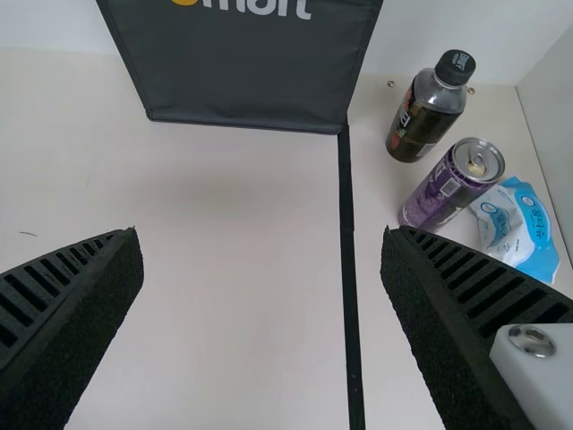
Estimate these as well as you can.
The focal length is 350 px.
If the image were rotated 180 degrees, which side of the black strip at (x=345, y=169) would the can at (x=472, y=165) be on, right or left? left
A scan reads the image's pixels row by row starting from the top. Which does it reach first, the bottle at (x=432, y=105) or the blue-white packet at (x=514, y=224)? the bottle
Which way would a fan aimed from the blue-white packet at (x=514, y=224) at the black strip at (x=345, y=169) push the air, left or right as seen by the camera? left
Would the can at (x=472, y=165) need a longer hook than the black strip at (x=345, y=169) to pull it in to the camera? no
